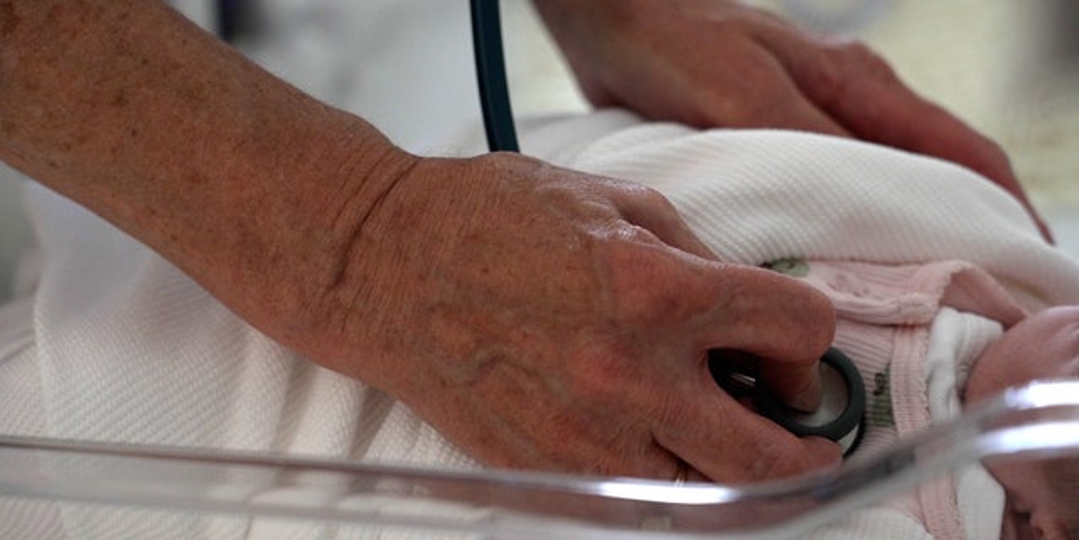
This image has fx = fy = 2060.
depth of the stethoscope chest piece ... 0.477 meters
